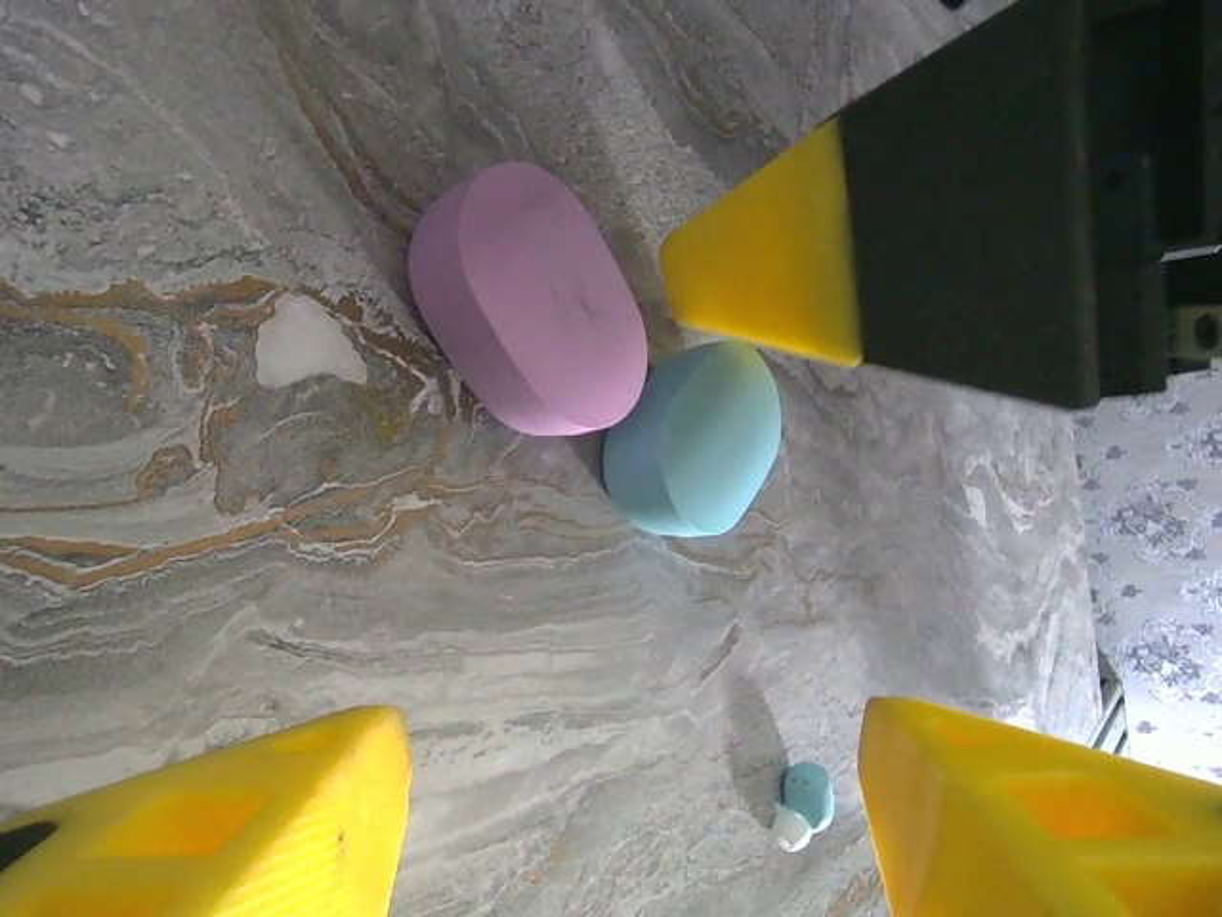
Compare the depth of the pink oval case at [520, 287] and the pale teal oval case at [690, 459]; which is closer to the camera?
the pink oval case
